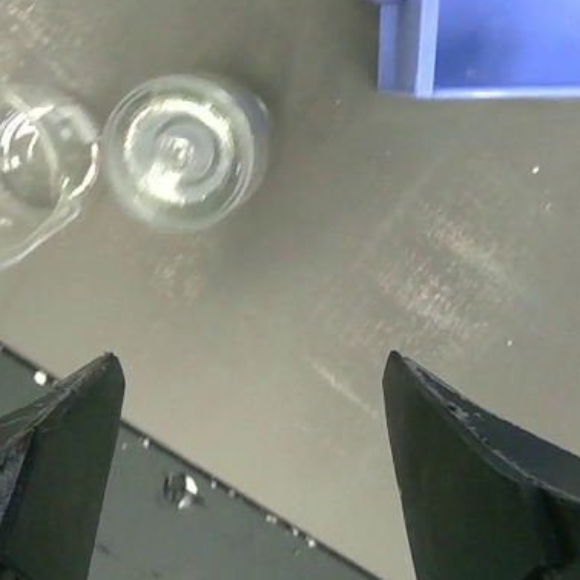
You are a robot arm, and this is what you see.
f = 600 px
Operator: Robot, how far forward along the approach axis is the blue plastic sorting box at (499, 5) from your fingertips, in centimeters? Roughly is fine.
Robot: 14 centimeters.
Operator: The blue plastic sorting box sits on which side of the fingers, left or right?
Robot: Right.
